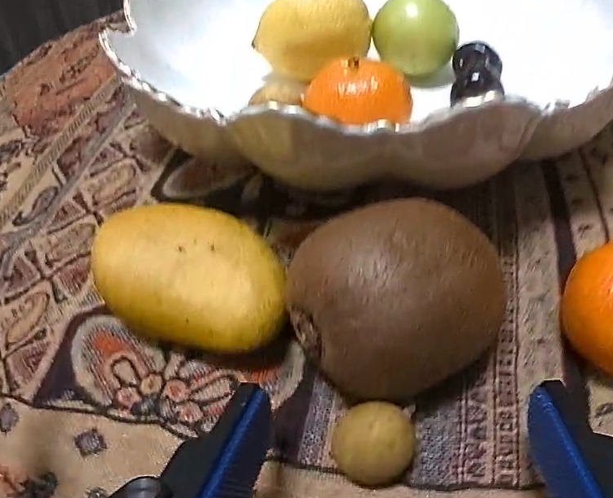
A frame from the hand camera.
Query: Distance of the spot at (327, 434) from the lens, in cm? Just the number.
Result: 14.0
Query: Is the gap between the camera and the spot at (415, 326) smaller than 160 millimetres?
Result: yes
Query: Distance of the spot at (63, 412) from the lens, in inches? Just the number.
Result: 6.0
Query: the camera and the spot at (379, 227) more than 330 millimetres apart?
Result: no
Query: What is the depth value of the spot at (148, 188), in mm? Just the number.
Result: 231
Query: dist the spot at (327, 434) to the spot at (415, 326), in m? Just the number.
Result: 0.045
